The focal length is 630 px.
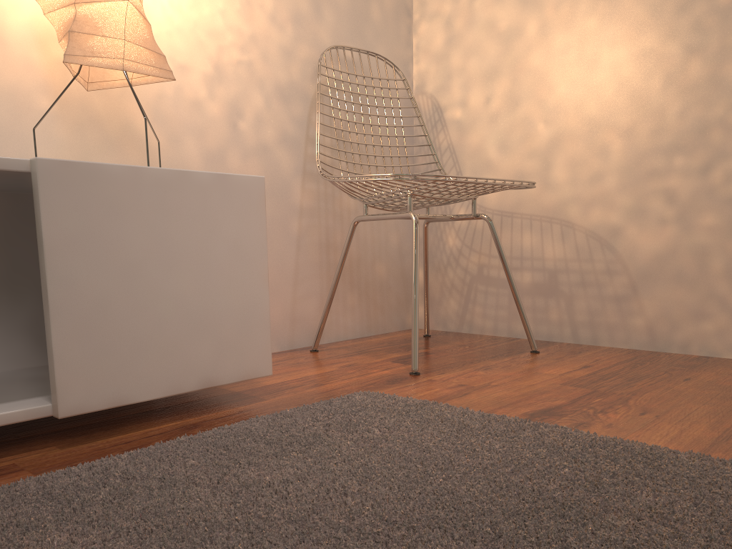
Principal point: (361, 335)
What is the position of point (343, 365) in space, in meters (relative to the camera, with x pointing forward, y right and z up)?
(1.63, -0.05, -0.08)

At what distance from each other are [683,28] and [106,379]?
5.31ft

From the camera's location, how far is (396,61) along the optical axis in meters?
2.13

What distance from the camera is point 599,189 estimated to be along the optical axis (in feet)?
5.94

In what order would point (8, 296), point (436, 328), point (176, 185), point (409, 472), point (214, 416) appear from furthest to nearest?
1. point (436, 328)
2. point (8, 296)
3. point (214, 416)
4. point (176, 185)
5. point (409, 472)

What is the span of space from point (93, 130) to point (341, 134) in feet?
2.61

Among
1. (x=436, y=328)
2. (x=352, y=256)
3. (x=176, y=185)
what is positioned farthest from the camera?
(x=436, y=328)

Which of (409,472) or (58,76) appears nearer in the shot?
(409,472)

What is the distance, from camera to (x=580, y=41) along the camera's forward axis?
180 cm

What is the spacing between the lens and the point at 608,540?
607mm

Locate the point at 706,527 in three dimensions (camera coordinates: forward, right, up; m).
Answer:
(0.63, 0.34, -0.19)

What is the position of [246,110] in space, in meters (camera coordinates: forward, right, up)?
(1.71, -0.31, 0.61)

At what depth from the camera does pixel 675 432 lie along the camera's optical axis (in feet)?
3.33

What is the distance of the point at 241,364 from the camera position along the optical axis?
1210 mm

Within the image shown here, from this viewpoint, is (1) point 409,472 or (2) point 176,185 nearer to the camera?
(1) point 409,472

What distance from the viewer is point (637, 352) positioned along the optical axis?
5.70 ft

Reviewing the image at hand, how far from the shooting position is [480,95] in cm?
203

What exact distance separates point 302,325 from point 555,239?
811mm

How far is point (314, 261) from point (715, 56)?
1.19 m

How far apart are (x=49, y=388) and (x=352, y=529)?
0.71m

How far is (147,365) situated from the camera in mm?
1068

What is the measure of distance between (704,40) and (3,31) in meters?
1.62

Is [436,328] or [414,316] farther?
[436,328]
